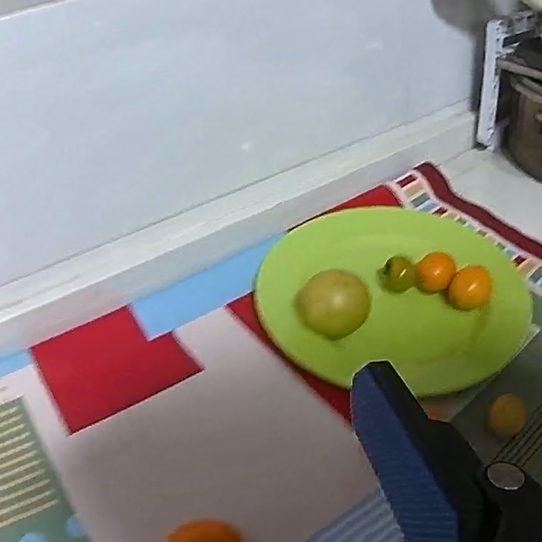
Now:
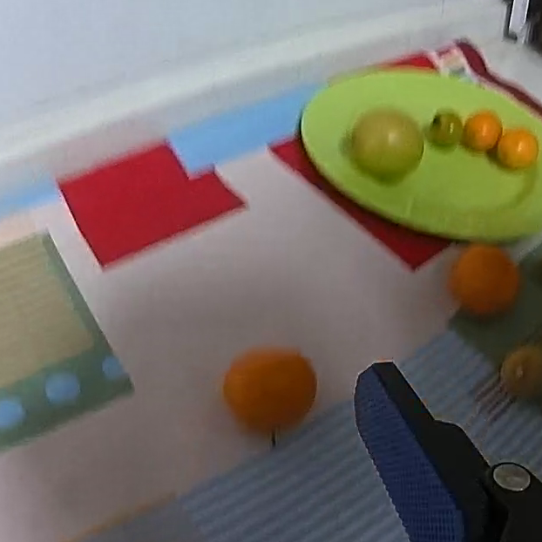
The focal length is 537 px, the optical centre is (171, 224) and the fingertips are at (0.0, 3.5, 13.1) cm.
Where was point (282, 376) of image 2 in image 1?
[226, 535]
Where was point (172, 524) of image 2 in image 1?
out of view
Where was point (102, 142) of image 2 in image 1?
[70, 310]
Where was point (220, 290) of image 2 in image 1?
[174, 454]
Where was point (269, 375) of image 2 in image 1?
[214, 534]
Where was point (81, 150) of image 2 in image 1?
[51, 319]
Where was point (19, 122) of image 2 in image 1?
out of view
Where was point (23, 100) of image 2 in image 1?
out of view
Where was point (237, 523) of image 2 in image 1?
out of view
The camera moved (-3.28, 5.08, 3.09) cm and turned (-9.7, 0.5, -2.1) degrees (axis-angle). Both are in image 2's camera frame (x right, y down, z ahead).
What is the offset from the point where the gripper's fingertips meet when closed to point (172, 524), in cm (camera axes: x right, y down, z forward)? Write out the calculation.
Match in image 1: out of view, so can't triangulate
Depth by eye ≈ 20.0 cm
Right of the camera ≈ 0.0 cm
Down from the camera ≈ 12.6 cm
Offset = (right, down, depth) - fingertips = (0.0, 12.6, 20.0) - (0.0, 3.5, 13.1) = (0.0, 9.1, 6.9) cm
Between the fingers? no
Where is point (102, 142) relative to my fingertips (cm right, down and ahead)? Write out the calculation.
Match in image 1: (70, 310)
Lens distortion: small
Corrected for the turn = (70, 310) rotated by (9.7, -0.5, 2.1) degrees = (65, 215)
Parallax in y = 215 - 142 = 73 px
Pixels from centre = 215 - 224 = -9 px
Depth = (focal length × move down - pixels from centre × move ahead) / parallax = (537 × 5.08 - (-9) × 3.09) / 73 = (2727.96 - (-27.81)) / 73 = 2755.77 / 73 = 37.8 cm
Right of the camera = (x - centre x) × depth / focal length = (102 - 171) × 37.8 / 537 = -4.9 cm
Down from the camera = (y - centre y) × depth / focal length = (142 - 224) × 37.8 / 537 = -5.8 cm
Offset = (right, down, depth) - fingertips = (-4.9, -5.8, 37.8) - (0.0, 3.5, 13.1) = (-4.9, -9.3, 24.7) cm
Between the fingers? no
